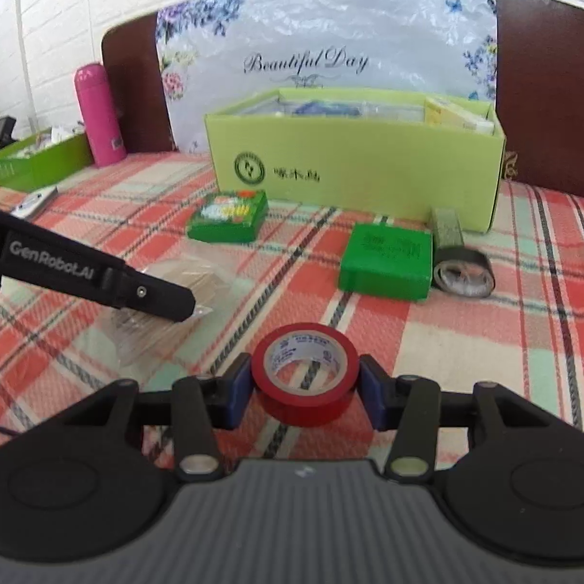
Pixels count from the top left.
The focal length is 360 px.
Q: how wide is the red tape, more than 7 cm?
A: no
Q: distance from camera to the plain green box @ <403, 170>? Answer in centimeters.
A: 28.0 cm
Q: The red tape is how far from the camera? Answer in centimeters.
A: 14.2 cm
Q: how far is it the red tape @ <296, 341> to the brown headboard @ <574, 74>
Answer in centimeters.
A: 43.1 cm
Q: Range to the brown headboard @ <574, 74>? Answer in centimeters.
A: 27.6 cm
